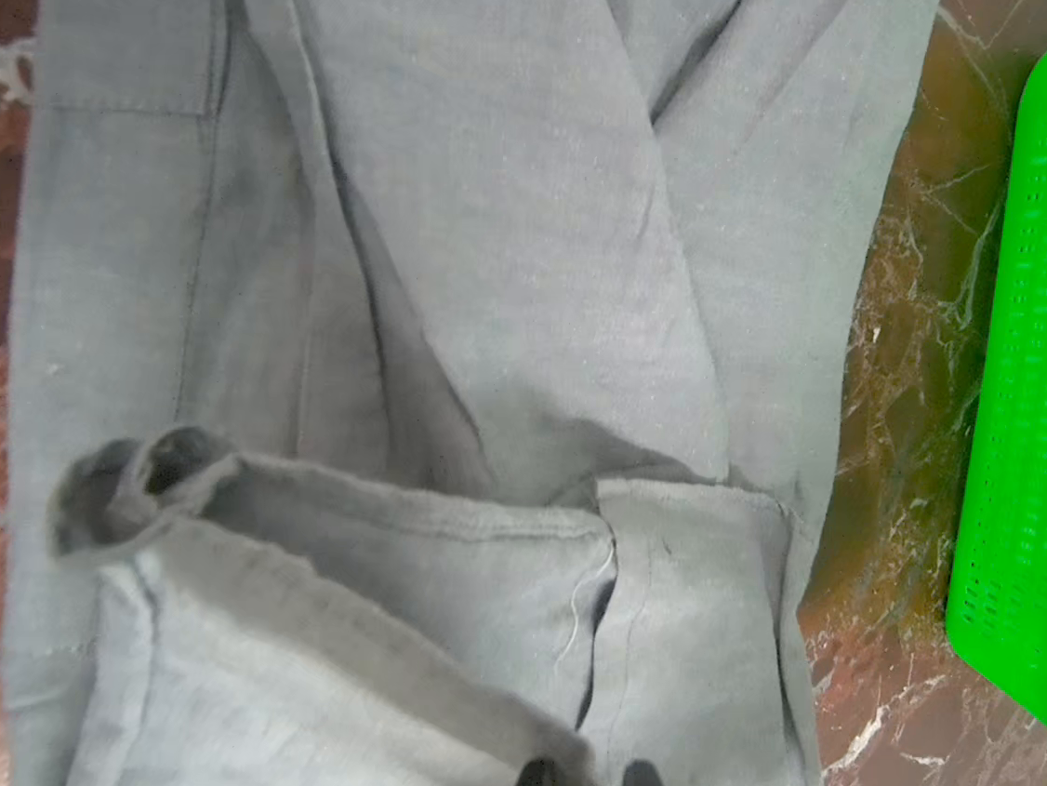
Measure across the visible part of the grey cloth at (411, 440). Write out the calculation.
True span: about 26.2 cm
Endpoints: (9, 427), (834, 455)
Apparent span = sqrt((834 - 9)^2 + (455 - 427)^2) = 825 px
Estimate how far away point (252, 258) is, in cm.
15.4
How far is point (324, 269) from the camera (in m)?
0.15
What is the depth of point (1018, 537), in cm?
30.9
